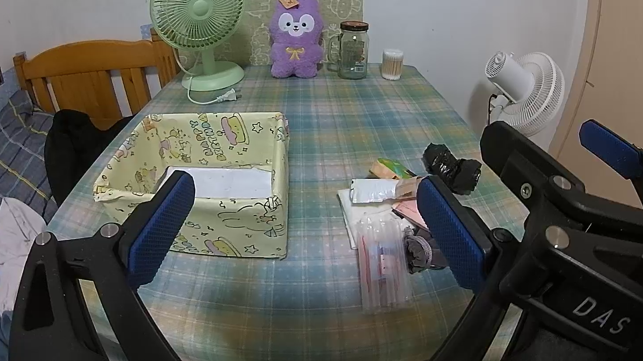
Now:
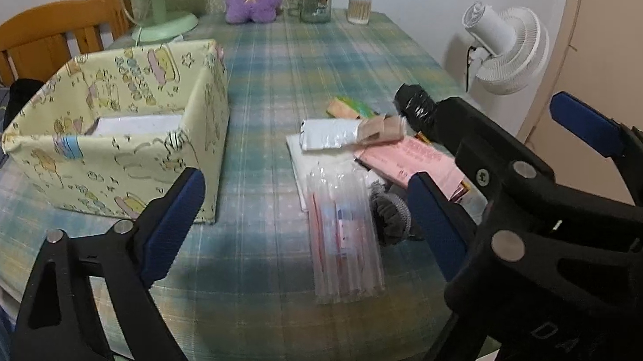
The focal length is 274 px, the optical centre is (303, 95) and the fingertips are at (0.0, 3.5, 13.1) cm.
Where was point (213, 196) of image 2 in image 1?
[285, 239]
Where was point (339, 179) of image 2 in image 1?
[381, 226]
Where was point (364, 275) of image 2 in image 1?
[398, 293]
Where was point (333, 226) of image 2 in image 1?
[376, 259]
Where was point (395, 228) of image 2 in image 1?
[421, 261]
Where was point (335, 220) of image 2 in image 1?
[378, 255]
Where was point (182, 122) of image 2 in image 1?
[274, 188]
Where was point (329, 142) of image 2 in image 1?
[374, 197]
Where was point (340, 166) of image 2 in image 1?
[382, 215]
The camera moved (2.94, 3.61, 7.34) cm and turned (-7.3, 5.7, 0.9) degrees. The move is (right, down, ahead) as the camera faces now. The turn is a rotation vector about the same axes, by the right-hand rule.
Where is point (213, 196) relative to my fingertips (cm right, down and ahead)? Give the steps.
In image 1: (285, 239)
Lens distortion: too large to triangulate
Depth ≈ 19.8 cm
Right of the camera ≈ -7.2 cm
Down from the camera ≈ 8.0 cm
From the fingertips = (right, down, depth) − fingertips = (-7.2, 8.0, 19.8) − (0.0, 3.5, 13.1) = (-7.2, 4.5, 6.7) cm
Between the fingers? no
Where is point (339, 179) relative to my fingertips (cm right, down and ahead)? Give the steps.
In image 1: (381, 226)
Lens distortion: too large to triangulate
Depth ≈ 21.2 cm
Right of the camera ≈ 2.8 cm
Down from the camera ≈ 6.8 cm
From the fingertips = (right, down, depth) − fingertips = (2.8, 6.8, 21.2) − (0.0, 3.5, 13.1) = (2.8, 3.3, 8.1) cm
Between the fingers? no
